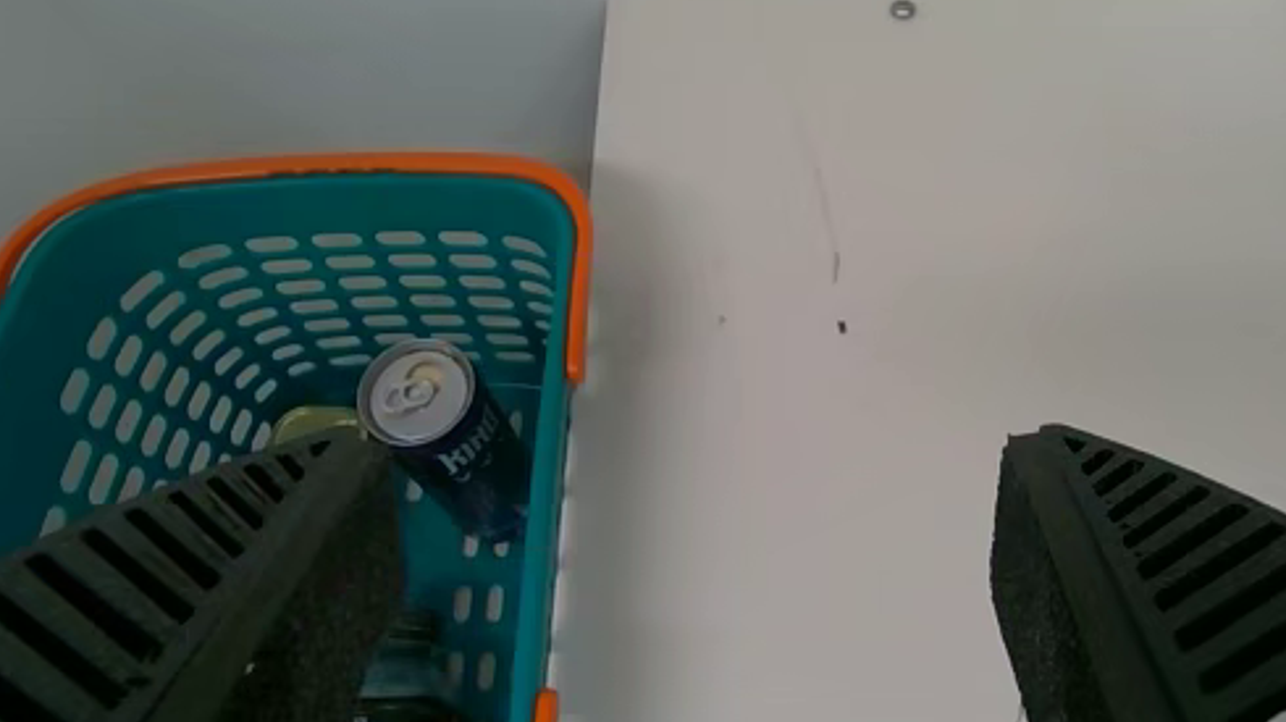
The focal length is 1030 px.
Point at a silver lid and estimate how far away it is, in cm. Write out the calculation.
Position in the image: (418, 384)
Edges: (358, 392), (471, 392)
Size in the image = 471 - 358 = 113 px
True size ≈ 5.4 cm
Distance from the camera = focal length * true size / size in the image = 1030 * 5.4 / 113 = 49.2 cm
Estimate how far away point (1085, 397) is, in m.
0.476
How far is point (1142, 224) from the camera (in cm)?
51.6
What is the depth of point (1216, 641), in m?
0.083
